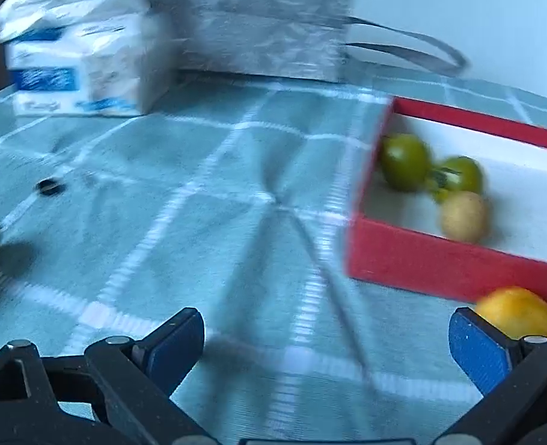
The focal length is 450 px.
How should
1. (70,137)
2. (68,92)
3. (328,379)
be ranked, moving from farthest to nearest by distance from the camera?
(68,92) → (70,137) → (328,379)

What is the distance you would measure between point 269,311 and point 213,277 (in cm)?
3.3

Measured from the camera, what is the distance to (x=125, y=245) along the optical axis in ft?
0.722

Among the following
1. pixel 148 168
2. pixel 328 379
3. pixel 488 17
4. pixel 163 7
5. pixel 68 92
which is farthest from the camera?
pixel 488 17

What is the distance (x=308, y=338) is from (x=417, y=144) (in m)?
0.146

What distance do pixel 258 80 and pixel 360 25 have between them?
0.528ft

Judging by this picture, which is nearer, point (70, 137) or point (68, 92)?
point (70, 137)

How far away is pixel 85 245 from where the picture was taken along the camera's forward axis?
21.8 cm

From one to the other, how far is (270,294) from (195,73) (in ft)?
1.058

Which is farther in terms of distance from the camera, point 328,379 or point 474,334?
point 328,379

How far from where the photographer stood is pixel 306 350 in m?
0.170

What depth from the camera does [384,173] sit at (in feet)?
0.882

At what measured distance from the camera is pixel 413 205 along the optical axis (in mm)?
260

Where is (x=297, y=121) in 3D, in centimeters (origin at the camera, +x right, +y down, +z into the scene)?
(1.9, -8.1, 35.6)

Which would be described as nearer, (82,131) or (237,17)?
(82,131)

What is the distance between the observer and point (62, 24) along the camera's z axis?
325mm

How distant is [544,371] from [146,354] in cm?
9.1

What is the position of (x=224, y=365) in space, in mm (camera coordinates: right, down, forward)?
(-19, 53, 163)

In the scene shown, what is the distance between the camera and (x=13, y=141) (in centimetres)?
30.7

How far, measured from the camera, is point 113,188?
0.261m

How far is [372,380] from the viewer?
0.526ft

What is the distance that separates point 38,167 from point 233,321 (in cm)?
19.0

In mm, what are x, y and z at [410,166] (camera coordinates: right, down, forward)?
(82, -33, 258)
